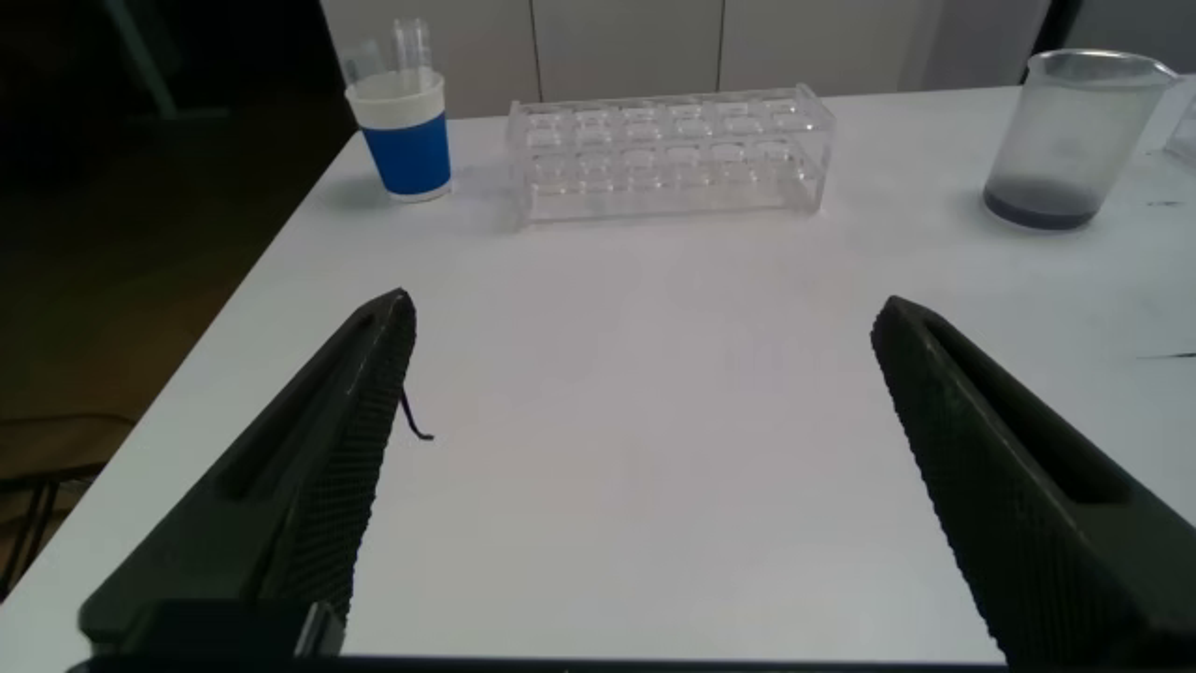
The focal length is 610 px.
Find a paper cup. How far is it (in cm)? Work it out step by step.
Pixel: (397, 100)
Endpoints: (392, 71), (404, 200)
Apparent span = √((404 - 392)² + (200 - 71)²) = 130 px
Real span ≈ 10.3 cm
Depth = focal length · real span / apparent span = 610 · 10.3 / 130 = 48.3 cm
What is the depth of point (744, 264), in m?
0.42
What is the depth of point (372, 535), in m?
0.28
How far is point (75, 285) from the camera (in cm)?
185.7
